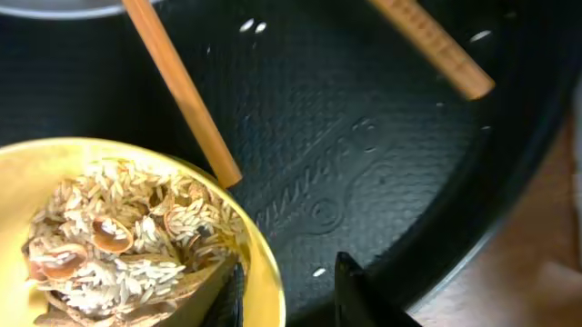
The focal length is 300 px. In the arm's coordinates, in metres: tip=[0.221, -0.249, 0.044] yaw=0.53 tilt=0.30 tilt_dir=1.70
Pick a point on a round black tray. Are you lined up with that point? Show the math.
Round black tray: pixel (365, 173)
Going straight down, the gripper lands at: (277, 215)
Offset right in the picture ~ 0.042 m
Offset up in the picture ~ 0.021 m
Picture right, in the arm's axes = (cos(yaw), sin(yaw)) = (cos(0.53), sin(0.53)) = (0.863, 0.506)
Picture up, in the arm's axes = (-sin(yaw), cos(yaw)) = (-0.506, 0.863)
Move = offset right * picture right + offset up * picture up = 0.042 * (0.863, 0.506) + 0.021 * (-0.506, 0.863) = (0.026, 0.039) m
Target = tip + move = (0.221, -0.249) + (0.026, 0.039) = (0.247, -0.210) m
Length of the move = sqrt(0.026**2 + 0.039**2) = 0.047 m
Lined up (within 0.02 m)? 0.047 >= 0.02, so no
